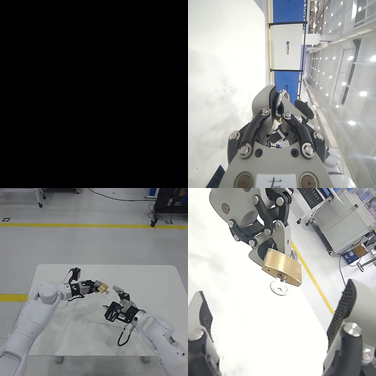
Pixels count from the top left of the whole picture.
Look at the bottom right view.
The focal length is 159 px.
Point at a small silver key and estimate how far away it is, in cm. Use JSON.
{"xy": [280, 287], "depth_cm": 47.8}
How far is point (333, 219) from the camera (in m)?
3.05
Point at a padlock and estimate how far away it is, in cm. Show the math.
Position in the image: (283, 270)
Edges: (264, 258), (301, 275)
Apparent span = sqrt((301 - 264)**2 + (275 - 258)**2) = 41 px
Physical span ~ 4.6 cm
Depth = focal length * physical span / apparent span = 159 * 4.6 / 41 = 17.8 cm
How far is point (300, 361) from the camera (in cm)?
39.6
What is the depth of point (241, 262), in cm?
42.6
